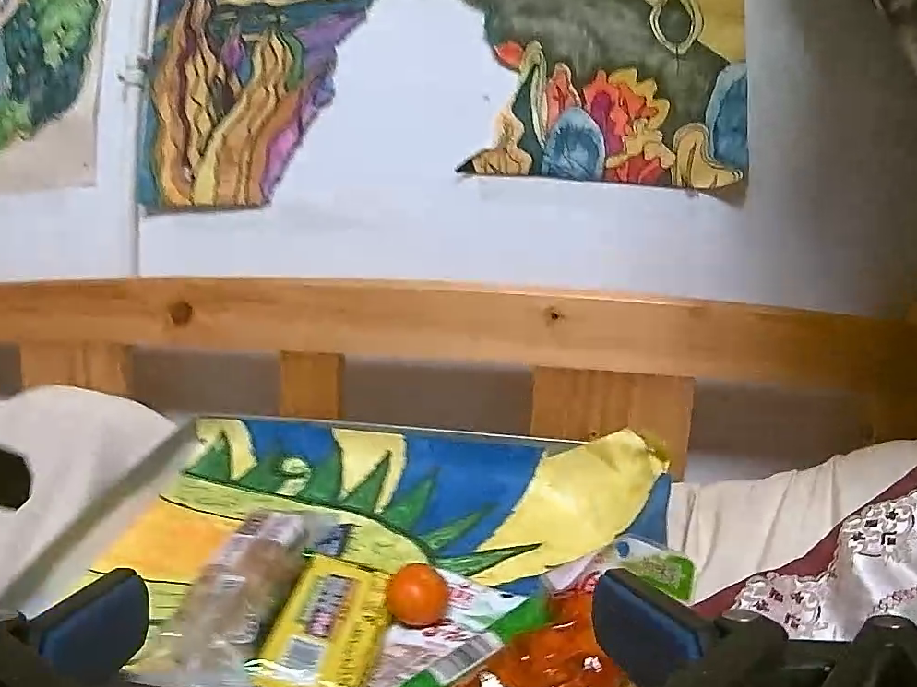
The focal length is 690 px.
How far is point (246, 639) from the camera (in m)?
0.302
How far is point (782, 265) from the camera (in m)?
0.477
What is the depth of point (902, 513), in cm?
27.7
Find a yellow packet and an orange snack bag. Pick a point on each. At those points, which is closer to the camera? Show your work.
Yellow packet: pixel (318, 653), depth ~ 30.8 cm
Orange snack bag: pixel (549, 682), depth ~ 26.2 cm
Compare the depths: 26.2 < 30.8
Closer to the camera: orange snack bag
